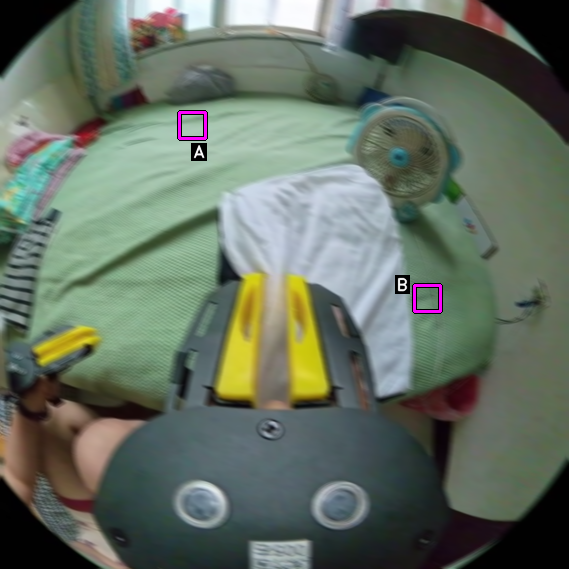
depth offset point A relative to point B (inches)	9.5
